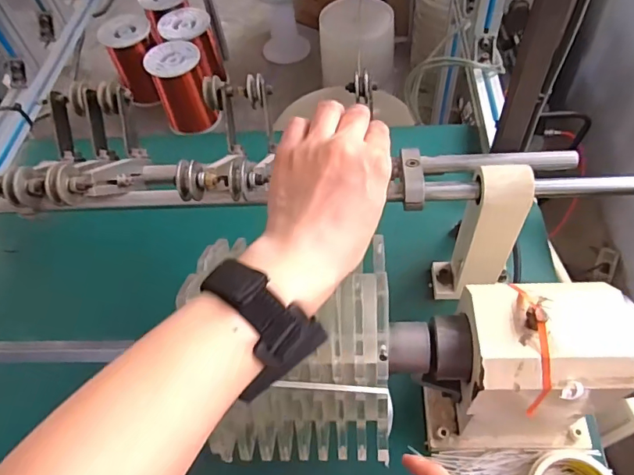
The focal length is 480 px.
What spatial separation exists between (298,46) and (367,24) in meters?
0.74

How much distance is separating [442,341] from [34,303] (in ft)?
2.12

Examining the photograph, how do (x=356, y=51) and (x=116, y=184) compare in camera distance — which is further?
(x=356, y=51)

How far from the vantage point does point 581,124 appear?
132.8 centimetres

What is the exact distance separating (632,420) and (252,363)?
0.62 metres

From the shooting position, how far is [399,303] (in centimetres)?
62.8

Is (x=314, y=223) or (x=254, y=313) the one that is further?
(x=314, y=223)

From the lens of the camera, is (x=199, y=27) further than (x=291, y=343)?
Yes

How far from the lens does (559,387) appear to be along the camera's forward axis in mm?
383

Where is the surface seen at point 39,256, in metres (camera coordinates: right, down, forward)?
(-0.434, 0.031, 0.769)

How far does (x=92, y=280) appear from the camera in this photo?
0.80m

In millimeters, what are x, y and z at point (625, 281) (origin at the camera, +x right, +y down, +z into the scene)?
(1023, 149, 1525)

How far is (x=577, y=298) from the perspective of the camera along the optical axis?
408mm

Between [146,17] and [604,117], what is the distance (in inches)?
77.36

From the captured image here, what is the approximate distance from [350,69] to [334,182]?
69.70 inches

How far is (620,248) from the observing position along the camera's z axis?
5.094 feet

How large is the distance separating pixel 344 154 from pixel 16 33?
974 mm

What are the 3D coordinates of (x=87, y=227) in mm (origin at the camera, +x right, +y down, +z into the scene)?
(-369, -14, 787)

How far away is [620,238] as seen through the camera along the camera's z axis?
1560mm

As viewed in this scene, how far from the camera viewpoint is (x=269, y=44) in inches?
98.56

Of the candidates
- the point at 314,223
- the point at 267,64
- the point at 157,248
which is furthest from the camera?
the point at 267,64

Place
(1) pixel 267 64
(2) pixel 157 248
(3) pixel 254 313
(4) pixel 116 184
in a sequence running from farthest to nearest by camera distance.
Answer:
1. (1) pixel 267 64
2. (2) pixel 157 248
3. (4) pixel 116 184
4. (3) pixel 254 313

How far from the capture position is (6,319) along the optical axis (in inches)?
28.96
